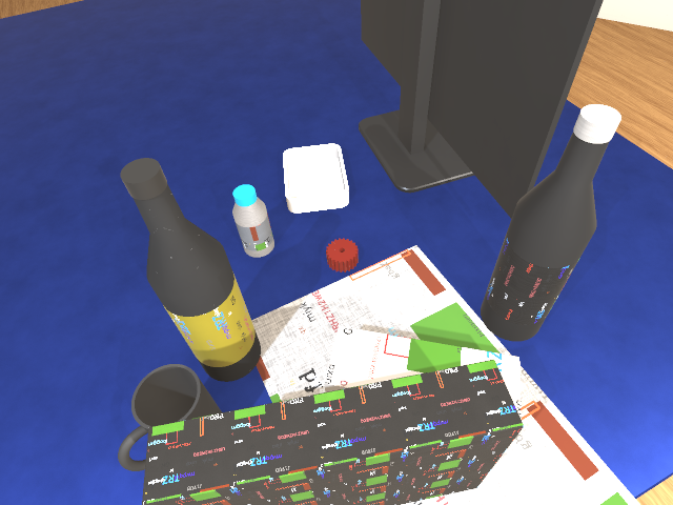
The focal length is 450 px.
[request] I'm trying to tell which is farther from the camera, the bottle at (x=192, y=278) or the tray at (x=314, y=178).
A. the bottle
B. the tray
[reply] B.
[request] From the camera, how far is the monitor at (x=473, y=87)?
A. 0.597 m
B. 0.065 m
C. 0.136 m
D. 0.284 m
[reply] A.
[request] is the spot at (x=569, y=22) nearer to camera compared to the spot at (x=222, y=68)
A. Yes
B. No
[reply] A.
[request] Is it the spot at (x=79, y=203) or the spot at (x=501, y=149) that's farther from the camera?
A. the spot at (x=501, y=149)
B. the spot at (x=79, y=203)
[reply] B.
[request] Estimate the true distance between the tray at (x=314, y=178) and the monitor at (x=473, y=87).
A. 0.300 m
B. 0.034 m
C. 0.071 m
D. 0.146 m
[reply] A.
